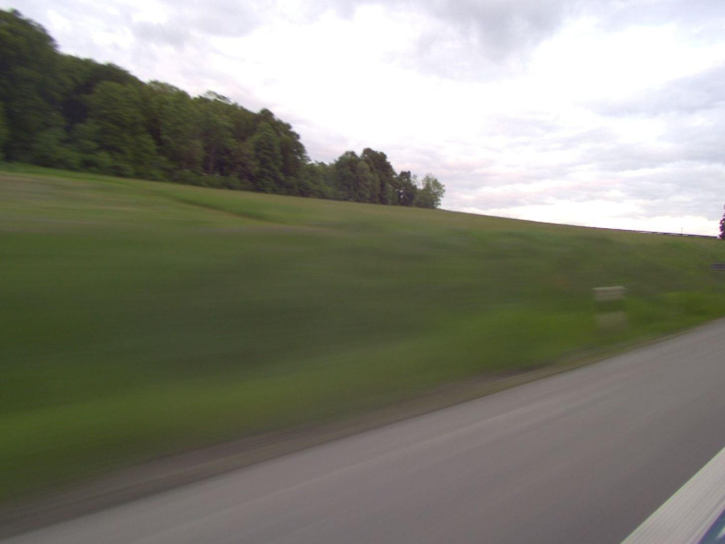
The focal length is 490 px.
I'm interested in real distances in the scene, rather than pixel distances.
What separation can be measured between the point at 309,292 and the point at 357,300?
850mm

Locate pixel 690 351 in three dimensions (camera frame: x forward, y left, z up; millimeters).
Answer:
(8220, -5351, -1235)

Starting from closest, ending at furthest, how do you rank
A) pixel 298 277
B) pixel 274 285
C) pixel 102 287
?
pixel 102 287
pixel 274 285
pixel 298 277

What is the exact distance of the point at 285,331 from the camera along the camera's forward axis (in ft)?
22.3

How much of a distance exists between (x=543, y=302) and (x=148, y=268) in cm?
814

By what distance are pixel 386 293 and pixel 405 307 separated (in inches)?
21.1

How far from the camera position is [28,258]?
6422 mm

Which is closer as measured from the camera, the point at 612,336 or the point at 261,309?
the point at 261,309

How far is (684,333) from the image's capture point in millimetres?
10175

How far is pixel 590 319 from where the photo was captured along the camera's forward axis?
936cm

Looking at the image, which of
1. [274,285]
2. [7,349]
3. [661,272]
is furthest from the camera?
[661,272]

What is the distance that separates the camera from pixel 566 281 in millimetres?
12103

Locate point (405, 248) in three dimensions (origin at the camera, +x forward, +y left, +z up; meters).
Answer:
(11.72, -1.01, 0.53)

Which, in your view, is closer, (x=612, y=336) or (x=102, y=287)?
(x=102, y=287)

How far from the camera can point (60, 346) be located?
505 centimetres

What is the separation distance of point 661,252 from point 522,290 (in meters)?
15.7

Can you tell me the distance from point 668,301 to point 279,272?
10710mm

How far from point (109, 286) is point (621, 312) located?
33.1 feet

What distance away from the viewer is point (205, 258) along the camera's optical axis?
7939 mm

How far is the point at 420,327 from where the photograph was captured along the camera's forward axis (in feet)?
26.0

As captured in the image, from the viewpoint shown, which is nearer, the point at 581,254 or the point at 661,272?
the point at 581,254

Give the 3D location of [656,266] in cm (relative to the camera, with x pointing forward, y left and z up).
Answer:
(1855, -1089, 23)

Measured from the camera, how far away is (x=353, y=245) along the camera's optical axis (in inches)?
431
